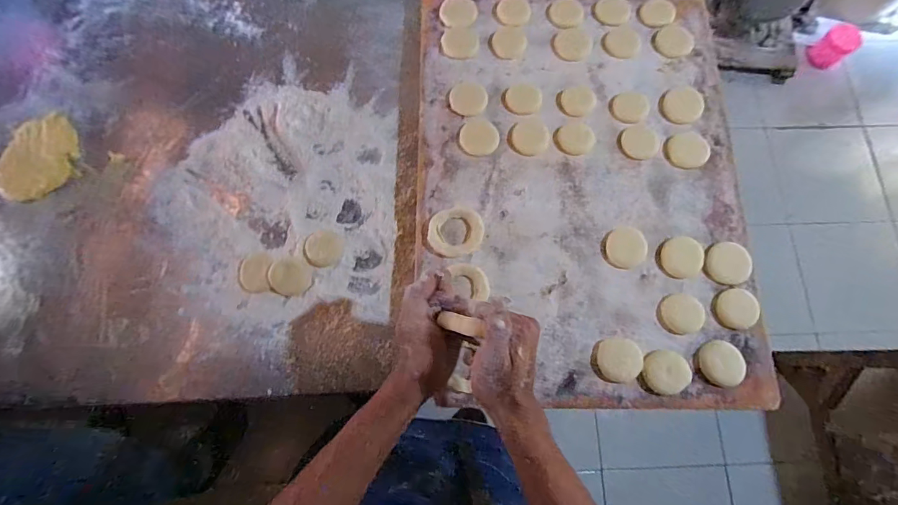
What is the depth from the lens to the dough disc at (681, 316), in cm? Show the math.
Opposite edges: (656, 314), (706, 314)
Physical span across the line of sight ≈ 5.9 cm
Span in the image = 706 − 656 = 50 px
Focal length ≈ 430 px
Depth = focal length × physical span ÷ span in the image = 430 × 5.9 ÷ 50 = 50.7 cm
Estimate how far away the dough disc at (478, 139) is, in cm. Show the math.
Opposite edges: (457, 137), (500, 137)
Physical span across the line of sight ≈ 5.7 cm
Span in the image = 500 − 457 = 43 px
Depth = focal length × physical span ÷ span in the image = 430 × 5.7 ÷ 43 = 57.0 cm
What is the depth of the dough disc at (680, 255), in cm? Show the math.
Opposite edges: (657, 257), (704, 257)
Physical span across the line of sight ≈ 5.8 cm
Span in the image = 704 − 657 = 47 px
Depth = focal length × physical span ÷ span in the image = 430 × 5.8 ÷ 47 = 53.1 cm
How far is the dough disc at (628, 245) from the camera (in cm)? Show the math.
Opposite edges: (603, 248), (648, 248)
Physical span across the line of sight ≈ 5.6 cm
Span in the image = 648 − 603 = 45 px
Depth = focal length × physical span ÷ span in the image = 430 × 5.6 ÷ 45 = 53.5 cm
